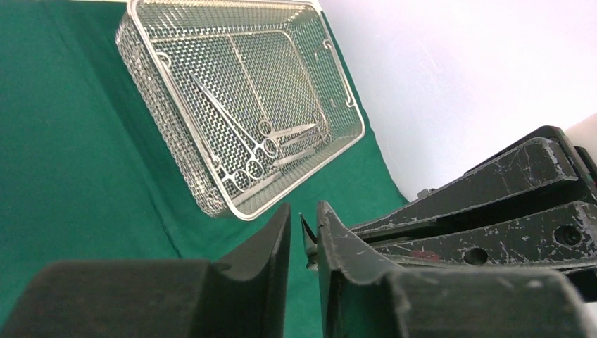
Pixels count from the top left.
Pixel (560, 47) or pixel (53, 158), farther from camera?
pixel (560, 47)
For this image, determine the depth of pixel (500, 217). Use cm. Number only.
13.8
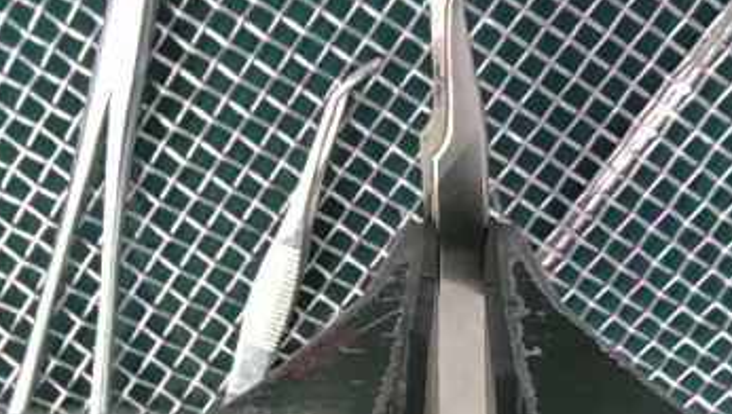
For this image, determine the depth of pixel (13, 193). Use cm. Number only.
18.2
